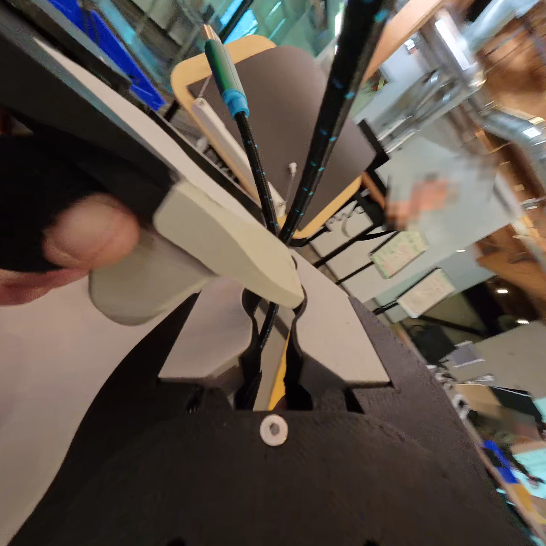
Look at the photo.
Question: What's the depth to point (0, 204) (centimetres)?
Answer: 5.3 cm

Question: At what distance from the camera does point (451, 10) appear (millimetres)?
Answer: 2128 mm

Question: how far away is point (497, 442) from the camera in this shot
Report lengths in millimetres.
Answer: 2330 mm

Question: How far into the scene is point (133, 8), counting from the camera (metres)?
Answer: 3.846 m

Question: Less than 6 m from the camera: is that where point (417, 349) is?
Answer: yes

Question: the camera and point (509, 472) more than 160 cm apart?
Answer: yes

